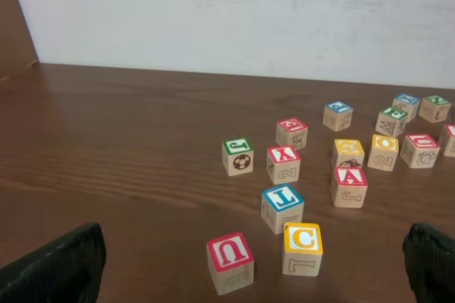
Is the yellow block at <301, 240> less wide than 2 in? Return JSON. Answer: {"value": true}
What is the camera-frame offset (left/right, up/down, forward/back) of the yellow block at <301, 240> relative to the cube at <282, 201>? Answer in inches. Positive means right and up and forward. Return JSON. Answer: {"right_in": 0.5, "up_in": -0.9, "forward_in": -1.5}
